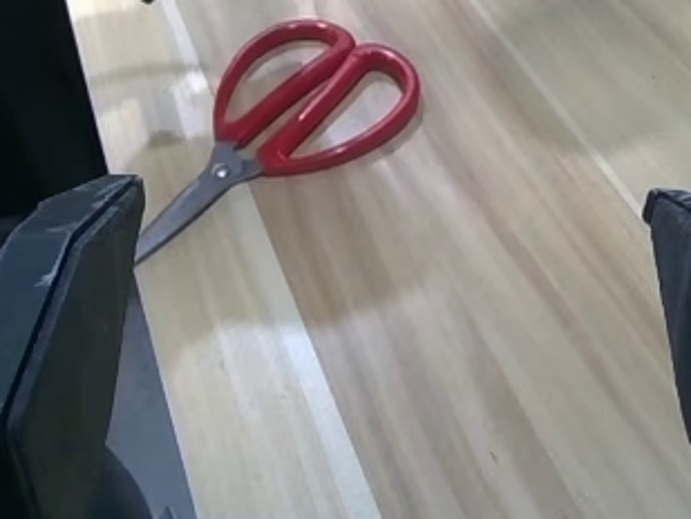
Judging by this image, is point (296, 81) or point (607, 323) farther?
point (296, 81)

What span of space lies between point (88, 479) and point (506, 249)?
0.808ft

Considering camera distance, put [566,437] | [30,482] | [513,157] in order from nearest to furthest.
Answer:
1. [30,482]
2. [566,437]
3. [513,157]

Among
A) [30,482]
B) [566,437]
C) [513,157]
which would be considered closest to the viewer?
[30,482]

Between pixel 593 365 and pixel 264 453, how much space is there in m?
0.113

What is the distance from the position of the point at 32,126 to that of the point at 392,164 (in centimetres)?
58.2

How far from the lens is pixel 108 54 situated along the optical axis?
1.366 ft

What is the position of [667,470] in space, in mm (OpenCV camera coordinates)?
(99, 64, 283)

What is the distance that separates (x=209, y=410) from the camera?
30.4 cm

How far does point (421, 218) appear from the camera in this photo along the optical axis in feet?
1.138

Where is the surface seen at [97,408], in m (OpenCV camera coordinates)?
(-0.031, 0.019, 0.114)

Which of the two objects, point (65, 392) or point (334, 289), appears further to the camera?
point (334, 289)

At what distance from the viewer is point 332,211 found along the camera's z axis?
0.352 meters

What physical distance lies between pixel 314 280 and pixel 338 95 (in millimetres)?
97

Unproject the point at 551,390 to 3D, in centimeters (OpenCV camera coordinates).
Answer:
(6.8, 4.2, 30.1)

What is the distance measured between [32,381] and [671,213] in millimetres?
80

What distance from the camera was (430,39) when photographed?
1.349 ft

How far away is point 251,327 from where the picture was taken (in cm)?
32.2

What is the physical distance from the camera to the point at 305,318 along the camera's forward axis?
32.3 centimetres

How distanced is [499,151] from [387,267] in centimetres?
7.5

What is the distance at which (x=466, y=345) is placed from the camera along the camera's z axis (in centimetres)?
31.3

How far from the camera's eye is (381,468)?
289mm

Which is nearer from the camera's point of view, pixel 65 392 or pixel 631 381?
pixel 65 392
